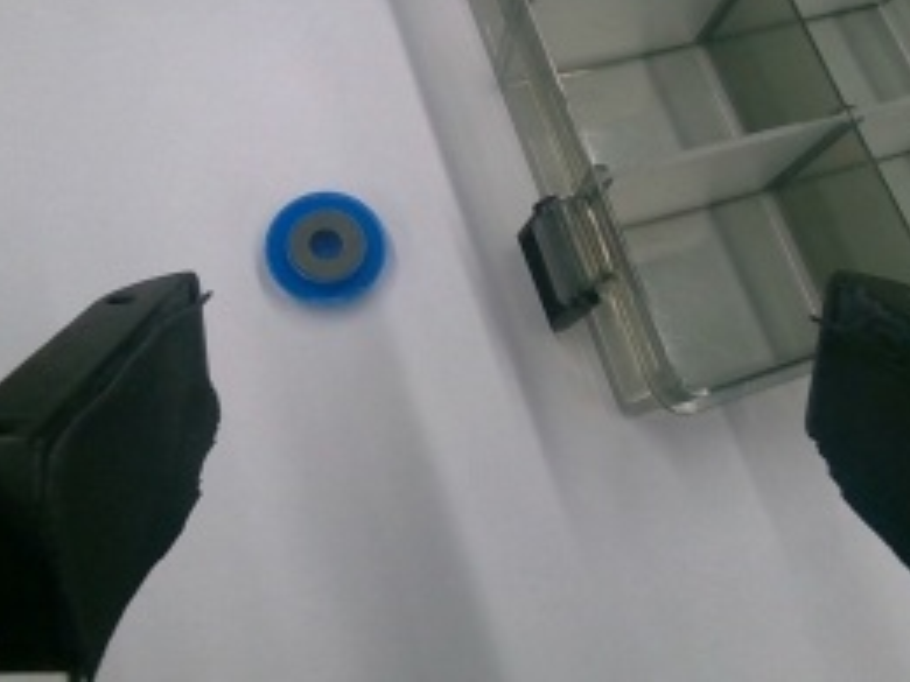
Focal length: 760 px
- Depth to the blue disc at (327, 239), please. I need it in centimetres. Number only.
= 18.6
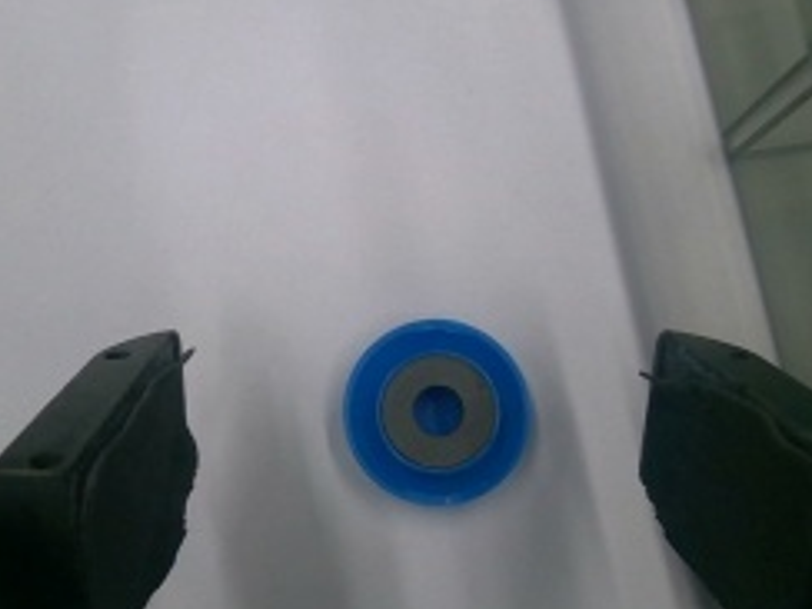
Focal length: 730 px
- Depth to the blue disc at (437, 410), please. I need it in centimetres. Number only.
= 11.4
